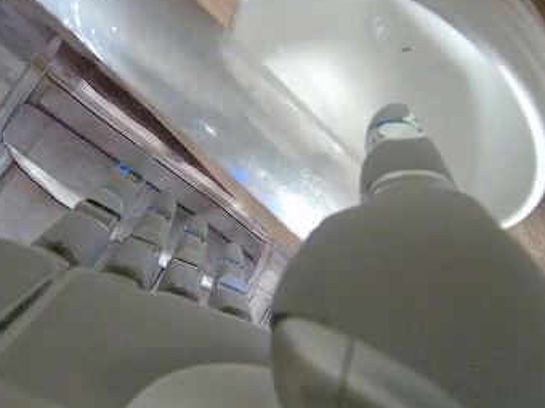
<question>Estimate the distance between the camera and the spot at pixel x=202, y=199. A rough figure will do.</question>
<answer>It's roughly 79 centimetres from the lens.</answer>
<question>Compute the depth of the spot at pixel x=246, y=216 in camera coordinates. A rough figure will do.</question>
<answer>Roughly 85 centimetres from the viewpoint.</answer>
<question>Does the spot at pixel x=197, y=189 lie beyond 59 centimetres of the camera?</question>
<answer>yes</answer>
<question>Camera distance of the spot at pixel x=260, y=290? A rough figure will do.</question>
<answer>Maybe 89 centimetres.</answer>
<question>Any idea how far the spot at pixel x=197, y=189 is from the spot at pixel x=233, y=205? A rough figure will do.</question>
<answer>Best guess: 9 centimetres.</answer>
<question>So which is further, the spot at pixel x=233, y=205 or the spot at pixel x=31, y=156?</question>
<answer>Farther: the spot at pixel x=233, y=205</answer>
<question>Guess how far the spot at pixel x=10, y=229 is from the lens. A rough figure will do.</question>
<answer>It's about 62 centimetres away.</answer>
